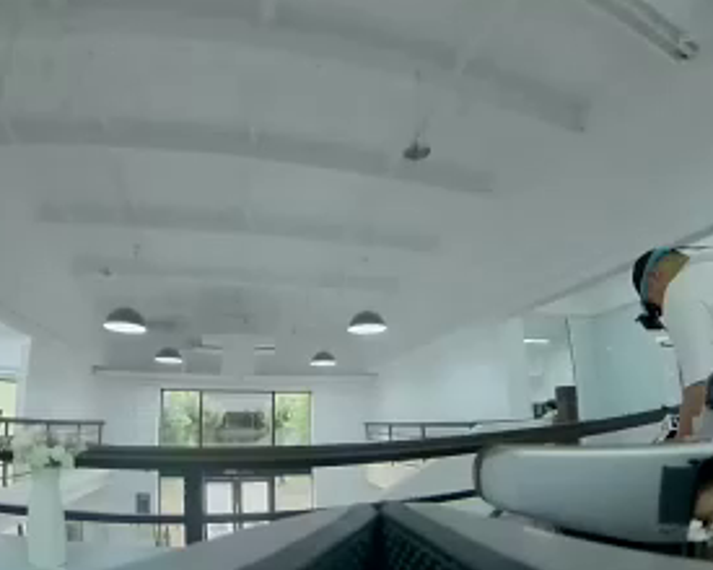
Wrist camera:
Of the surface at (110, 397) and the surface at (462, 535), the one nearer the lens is the surface at (462, 535).
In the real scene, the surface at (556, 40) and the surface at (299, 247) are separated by 3.85 m, point to point.
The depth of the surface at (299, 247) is 5.36 m.
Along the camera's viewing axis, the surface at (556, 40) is 2.58 m out.
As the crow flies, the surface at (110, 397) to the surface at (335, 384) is 3.91 m.
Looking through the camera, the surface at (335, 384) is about 6.59 m away.
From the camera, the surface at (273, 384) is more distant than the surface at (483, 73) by 3.41 m.
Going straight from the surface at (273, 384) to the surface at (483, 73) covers 5.41 m.
